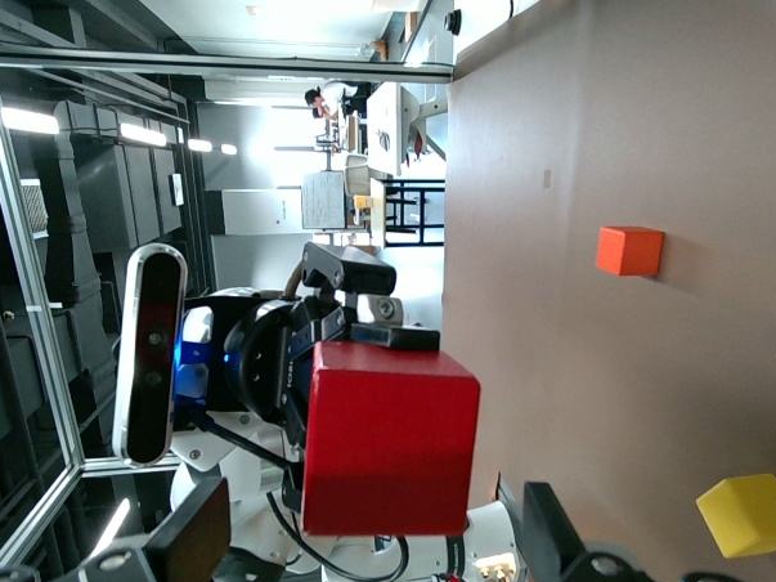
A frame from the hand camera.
Q1. If someone slid the yellow cube at column 753, row 514 farther out on the gripper's same side, would it move right or left as seen by the camera? Answer in JSON.
A1. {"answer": "right"}

Q2. Is it correct to say that the yellow cube at column 753, row 514 sits farther from the camera than the block at column 389, row 438? Answer in JSON.
A2. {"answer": "yes"}

